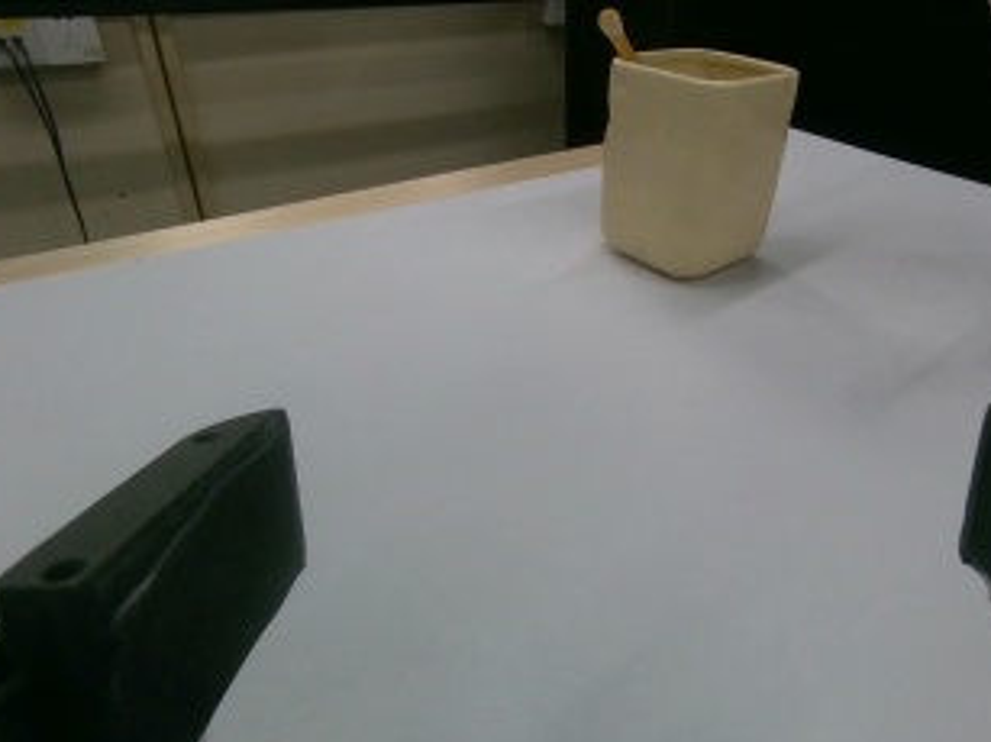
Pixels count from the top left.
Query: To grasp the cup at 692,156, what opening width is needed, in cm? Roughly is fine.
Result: 10 centimetres
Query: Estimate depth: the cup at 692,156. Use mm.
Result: 362 millimetres
